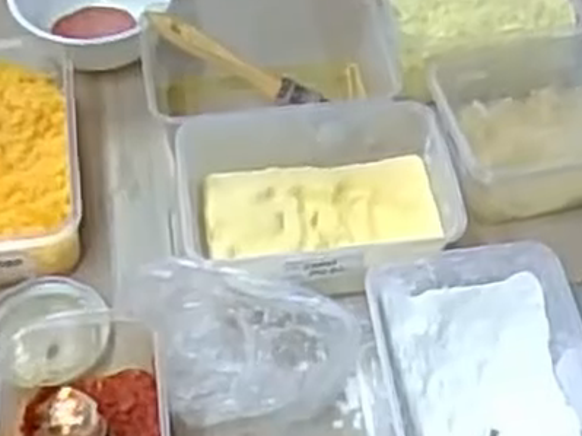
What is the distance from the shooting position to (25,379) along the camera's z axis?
635 mm

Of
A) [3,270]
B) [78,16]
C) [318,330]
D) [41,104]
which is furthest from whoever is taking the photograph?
[78,16]

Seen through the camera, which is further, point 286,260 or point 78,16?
point 78,16

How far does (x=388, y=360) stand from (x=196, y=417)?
0.391 feet

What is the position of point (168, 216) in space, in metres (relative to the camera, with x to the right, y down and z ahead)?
(-0.084, -0.001, 0.728)

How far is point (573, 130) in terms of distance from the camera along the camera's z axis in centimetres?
74.6

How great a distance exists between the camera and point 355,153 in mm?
745

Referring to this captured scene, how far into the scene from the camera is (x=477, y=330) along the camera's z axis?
63.4 centimetres

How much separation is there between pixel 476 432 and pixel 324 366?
0.102 metres

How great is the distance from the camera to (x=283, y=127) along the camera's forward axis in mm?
727

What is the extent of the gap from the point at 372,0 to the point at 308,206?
0.187 metres

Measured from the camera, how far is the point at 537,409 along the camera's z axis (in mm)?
618

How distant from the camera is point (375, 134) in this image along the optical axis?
0.734 m

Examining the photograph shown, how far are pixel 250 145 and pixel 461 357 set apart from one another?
21.7cm

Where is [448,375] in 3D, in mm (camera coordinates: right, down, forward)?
(95, 96, 621)

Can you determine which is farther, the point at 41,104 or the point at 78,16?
the point at 78,16

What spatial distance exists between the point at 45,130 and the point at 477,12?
32.6 centimetres

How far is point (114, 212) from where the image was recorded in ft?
2.428

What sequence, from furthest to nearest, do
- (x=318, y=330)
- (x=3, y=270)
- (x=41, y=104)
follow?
(x=41, y=104) → (x=3, y=270) → (x=318, y=330)

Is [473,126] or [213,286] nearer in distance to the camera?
[213,286]

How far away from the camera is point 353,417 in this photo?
0.629 m

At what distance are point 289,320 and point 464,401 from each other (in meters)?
0.119

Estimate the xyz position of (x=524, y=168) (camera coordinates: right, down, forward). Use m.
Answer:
(0.169, -0.036, 0.738)
